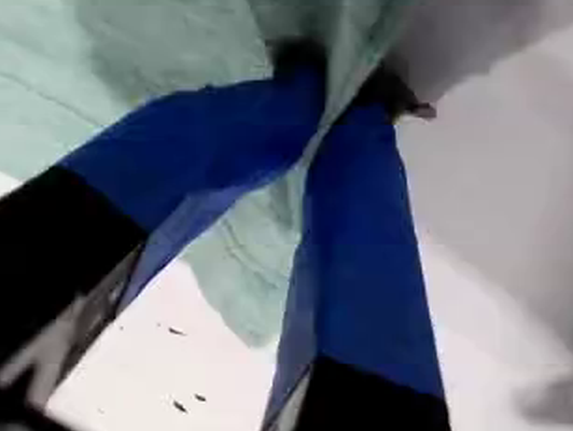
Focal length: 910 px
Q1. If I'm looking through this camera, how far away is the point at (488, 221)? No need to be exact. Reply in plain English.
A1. The point at (488, 221) has a depth from the camera of 16 centimetres.

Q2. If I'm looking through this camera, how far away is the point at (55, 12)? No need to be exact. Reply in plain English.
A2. The point at (55, 12) has a depth from the camera of 17 centimetres.

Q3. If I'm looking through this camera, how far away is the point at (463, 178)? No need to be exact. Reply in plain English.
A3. The point at (463, 178) has a depth from the camera of 15 centimetres.

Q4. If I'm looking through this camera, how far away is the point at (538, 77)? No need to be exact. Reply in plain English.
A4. The point at (538, 77) has a depth from the camera of 14 centimetres.

